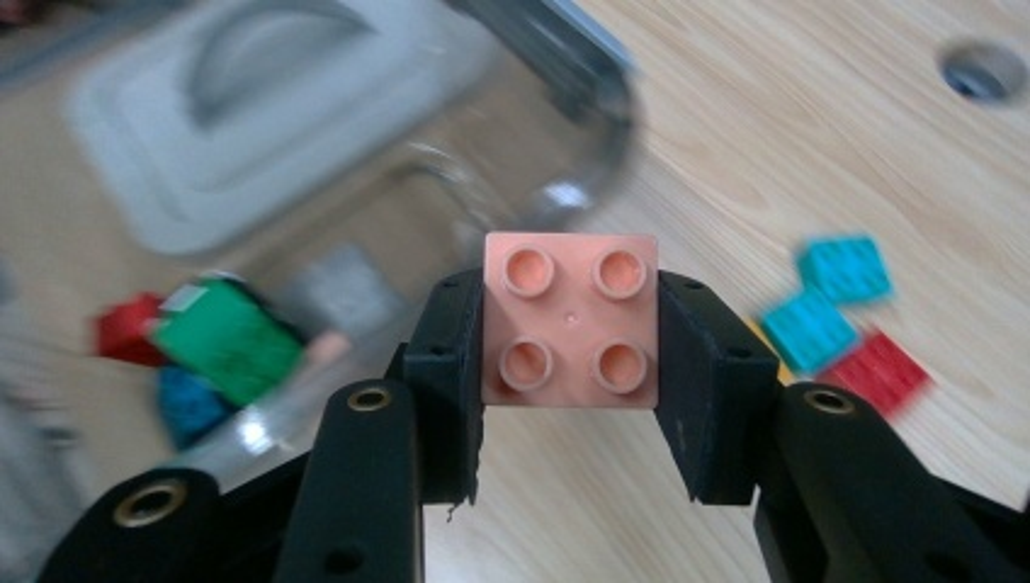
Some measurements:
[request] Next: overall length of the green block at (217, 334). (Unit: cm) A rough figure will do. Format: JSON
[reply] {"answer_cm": 6}
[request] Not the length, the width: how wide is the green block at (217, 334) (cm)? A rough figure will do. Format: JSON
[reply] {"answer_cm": 4}
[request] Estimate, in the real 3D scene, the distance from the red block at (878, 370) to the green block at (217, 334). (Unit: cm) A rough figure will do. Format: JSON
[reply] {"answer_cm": 29}
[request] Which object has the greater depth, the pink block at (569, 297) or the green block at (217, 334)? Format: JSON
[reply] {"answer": "green block"}
